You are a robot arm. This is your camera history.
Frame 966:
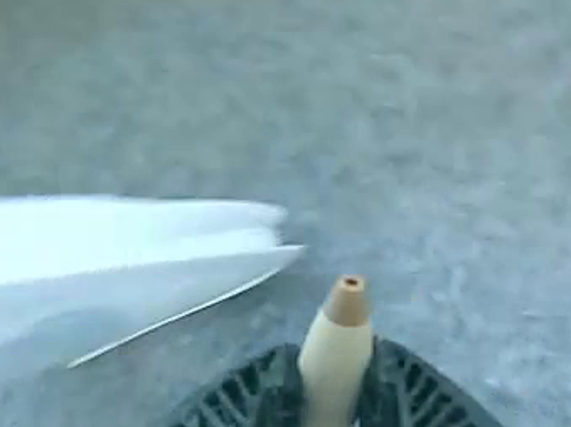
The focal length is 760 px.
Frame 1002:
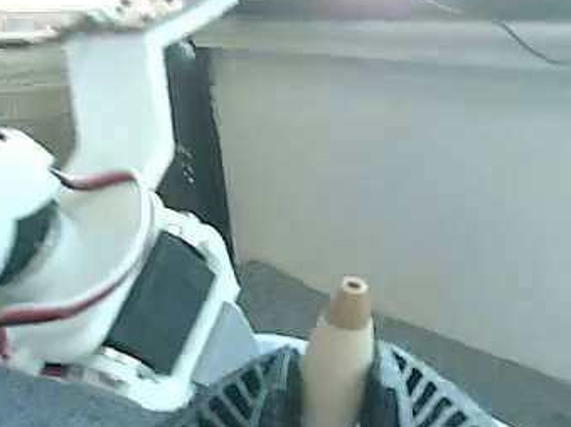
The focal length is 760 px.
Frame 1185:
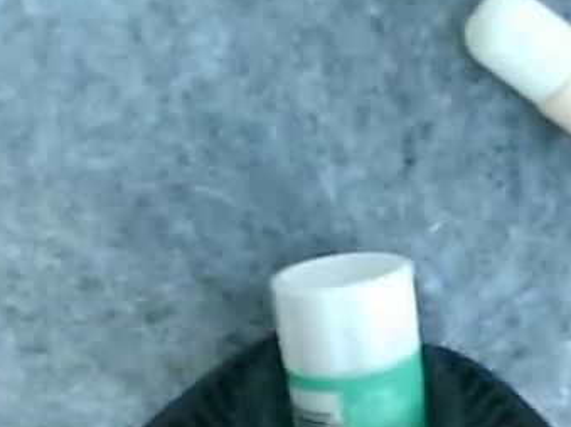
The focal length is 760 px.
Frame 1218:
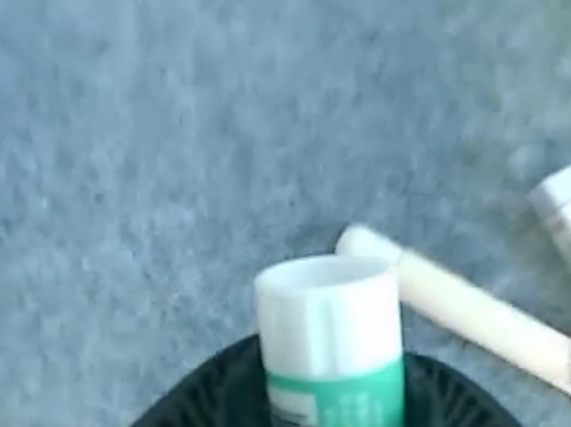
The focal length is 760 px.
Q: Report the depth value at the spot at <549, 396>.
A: about 18.4 centimeters
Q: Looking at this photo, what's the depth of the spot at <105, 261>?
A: about 19.4 centimeters
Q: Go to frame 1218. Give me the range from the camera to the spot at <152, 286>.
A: about 19.3 centimeters
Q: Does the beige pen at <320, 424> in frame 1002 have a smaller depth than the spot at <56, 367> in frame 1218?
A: yes
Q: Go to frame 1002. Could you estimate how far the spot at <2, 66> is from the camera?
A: about 72.3 centimeters
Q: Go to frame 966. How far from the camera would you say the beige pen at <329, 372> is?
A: about 11.6 centimeters
